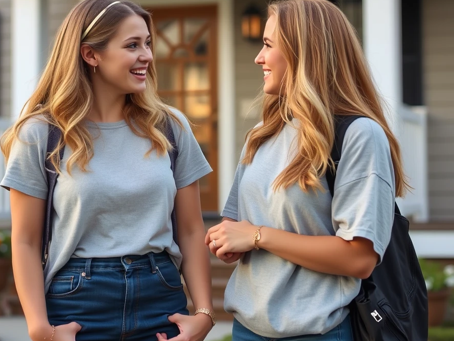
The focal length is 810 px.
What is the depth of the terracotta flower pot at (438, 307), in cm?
568.0
